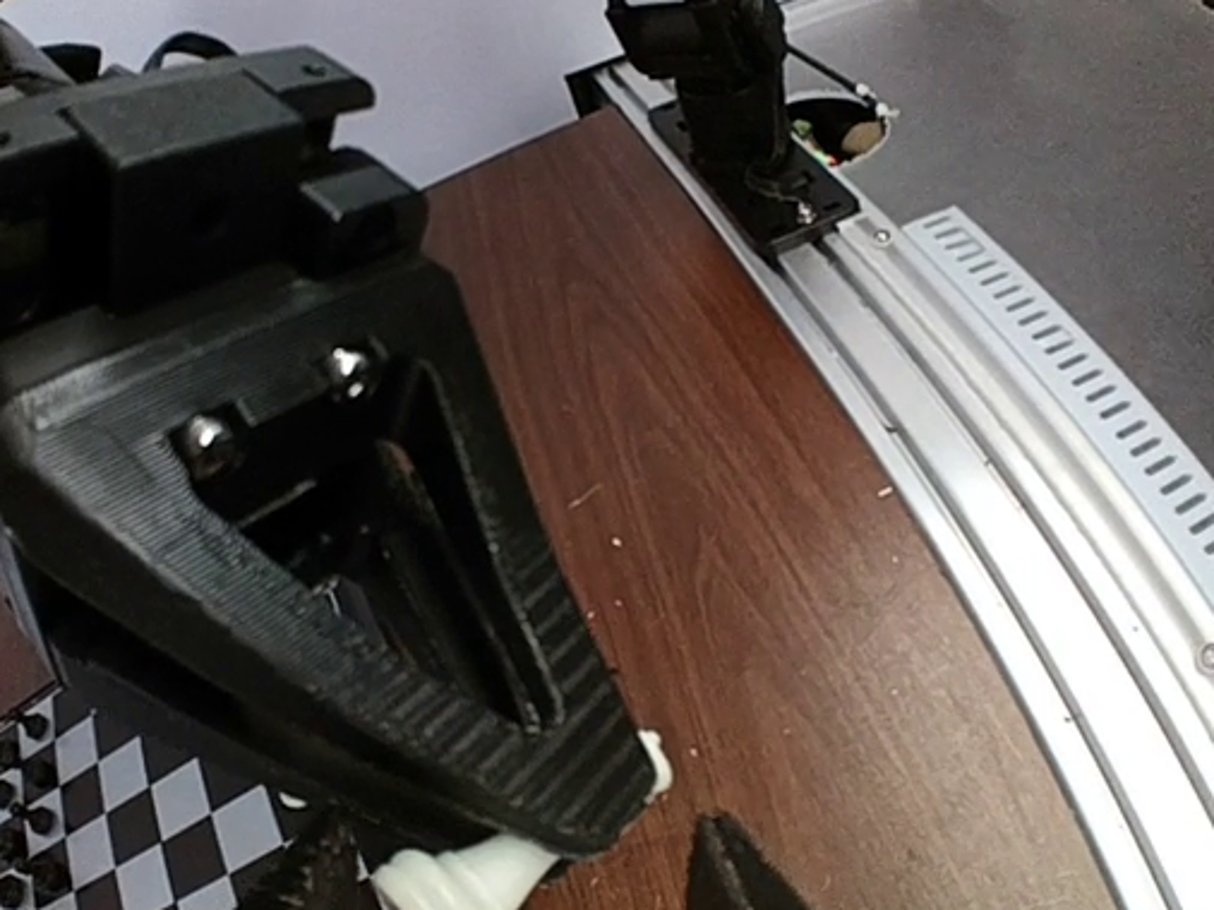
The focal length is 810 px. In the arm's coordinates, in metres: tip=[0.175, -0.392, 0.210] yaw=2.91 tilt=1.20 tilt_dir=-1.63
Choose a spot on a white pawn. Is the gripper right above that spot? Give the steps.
White pawn: at (459, 901)
Going straight down, the gripper lands at: (526, 850)
Gap right in the image: about -0.003 m
Gap up in the image: about -0.009 m
Image right, in the arm's axes = (cos(yaw), sin(yaw)) = (cos(2.91), sin(2.91)) = (-0.973, 0.230)
Image up, in the arm's axes = (-sin(yaw), cos(yaw)) = (-0.230, -0.973)
Move = gap right * image right + gap up * image up = -0.003 * (-0.973, 0.230) + (-0.009) * (-0.230, -0.973) = (0.005, 0.008) m
New position = tip + move = (0.175, -0.392) + (0.005, 0.008) = (0.180, -0.384) m
Length of the move = sqrt(0.005^2 + 0.008^2) = 0.009 m
Lined up (within 0.02 m)? 0.009 < 0.02, so yes
